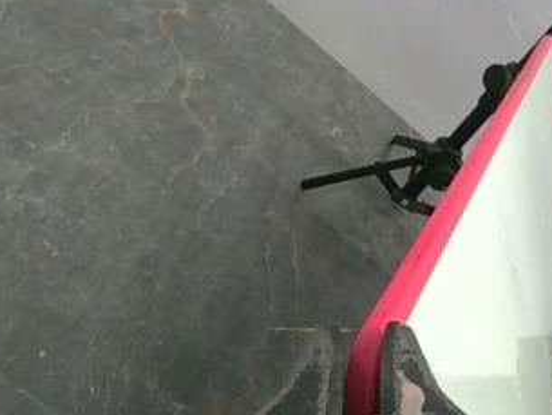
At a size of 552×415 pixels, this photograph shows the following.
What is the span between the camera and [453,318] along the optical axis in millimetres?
191

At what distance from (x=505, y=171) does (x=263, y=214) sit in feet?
0.963

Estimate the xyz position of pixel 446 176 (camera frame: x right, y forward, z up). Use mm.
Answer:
(137, 617, 25)

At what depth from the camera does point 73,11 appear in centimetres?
59.2

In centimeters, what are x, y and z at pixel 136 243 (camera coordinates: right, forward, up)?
(-7.7, 45.4, -2.1)

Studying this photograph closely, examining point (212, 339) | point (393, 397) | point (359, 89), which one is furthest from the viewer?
point (359, 89)

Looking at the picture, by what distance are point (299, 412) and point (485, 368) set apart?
13.3cm

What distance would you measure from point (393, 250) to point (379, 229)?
0.022m

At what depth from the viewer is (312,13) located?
0.847 metres

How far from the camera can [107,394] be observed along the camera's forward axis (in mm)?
372

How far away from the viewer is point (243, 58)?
0.692 meters

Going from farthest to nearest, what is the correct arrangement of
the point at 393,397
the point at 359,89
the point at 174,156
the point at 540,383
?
the point at 359,89
the point at 174,156
the point at 540,383
the point at 393,397

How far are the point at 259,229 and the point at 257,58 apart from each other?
23.1cm

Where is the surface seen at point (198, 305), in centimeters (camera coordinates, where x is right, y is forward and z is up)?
(-4.2, 44.5, -5.5)

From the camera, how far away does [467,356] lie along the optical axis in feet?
0.661

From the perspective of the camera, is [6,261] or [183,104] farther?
[183,104]

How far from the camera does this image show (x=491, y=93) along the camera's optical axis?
1.886ft

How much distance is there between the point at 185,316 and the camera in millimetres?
433

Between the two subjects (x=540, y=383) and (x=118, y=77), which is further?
(x=118, y=77)

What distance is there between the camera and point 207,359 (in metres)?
0.420

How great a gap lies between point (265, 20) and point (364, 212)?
254mm

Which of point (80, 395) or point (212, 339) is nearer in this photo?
point (80, 395)

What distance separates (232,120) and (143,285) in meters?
0.209
